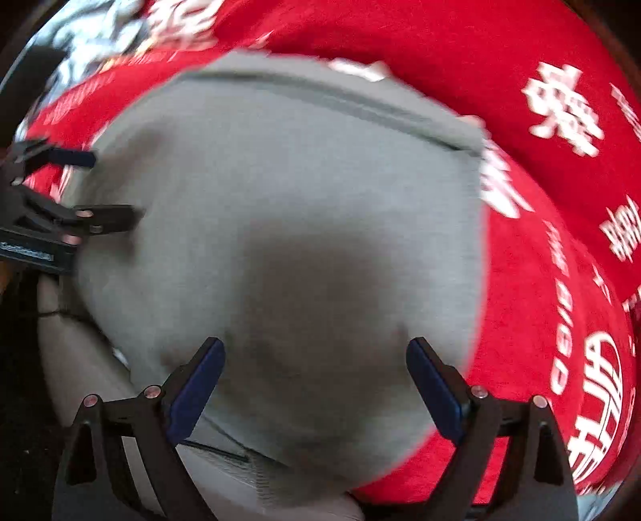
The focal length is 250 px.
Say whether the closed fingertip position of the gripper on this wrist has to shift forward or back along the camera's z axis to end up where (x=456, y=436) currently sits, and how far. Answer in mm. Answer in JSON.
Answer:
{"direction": "back", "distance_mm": 73}

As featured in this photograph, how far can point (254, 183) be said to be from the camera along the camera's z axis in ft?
0.491

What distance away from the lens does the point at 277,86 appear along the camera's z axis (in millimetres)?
200

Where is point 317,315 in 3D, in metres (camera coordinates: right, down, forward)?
(0.001, 0.022, 0.128)

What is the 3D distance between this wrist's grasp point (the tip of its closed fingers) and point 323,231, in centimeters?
6.2

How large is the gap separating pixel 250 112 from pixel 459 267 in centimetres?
20.6

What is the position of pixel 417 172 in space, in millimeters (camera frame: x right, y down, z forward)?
(79, -78, 169)

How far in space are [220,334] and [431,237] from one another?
140 millimetres

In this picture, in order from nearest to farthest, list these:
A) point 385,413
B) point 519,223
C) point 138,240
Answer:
point 385,413, point 138,240, point 519,223

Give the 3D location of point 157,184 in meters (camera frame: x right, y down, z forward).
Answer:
(-0.117, -0.065, 0.147)

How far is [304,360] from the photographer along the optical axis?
0.120 m

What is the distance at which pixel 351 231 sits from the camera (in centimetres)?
14.3

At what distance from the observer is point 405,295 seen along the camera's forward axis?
13.2 centimetres

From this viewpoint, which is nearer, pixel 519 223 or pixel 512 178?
pixel 519 223

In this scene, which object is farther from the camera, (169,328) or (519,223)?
(519,223)

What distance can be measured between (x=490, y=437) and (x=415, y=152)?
202 mm

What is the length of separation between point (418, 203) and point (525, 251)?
12.5cm

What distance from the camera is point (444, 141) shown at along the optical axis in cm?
19.1

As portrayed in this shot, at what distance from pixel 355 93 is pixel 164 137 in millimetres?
186

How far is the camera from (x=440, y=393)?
0.244 ft

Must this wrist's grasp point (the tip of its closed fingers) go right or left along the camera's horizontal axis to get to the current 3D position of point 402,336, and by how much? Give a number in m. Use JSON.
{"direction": "right", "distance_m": 0.046}

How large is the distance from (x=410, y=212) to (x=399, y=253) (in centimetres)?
3.4

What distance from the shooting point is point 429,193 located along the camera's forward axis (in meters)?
0.161

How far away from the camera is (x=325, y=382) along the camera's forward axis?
0.386 feet

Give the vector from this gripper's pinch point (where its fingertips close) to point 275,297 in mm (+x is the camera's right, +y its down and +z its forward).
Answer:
(-23, -24, 1)

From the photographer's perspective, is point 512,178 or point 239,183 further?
point 512,178

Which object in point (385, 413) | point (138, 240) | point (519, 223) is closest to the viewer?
point (385, 413)
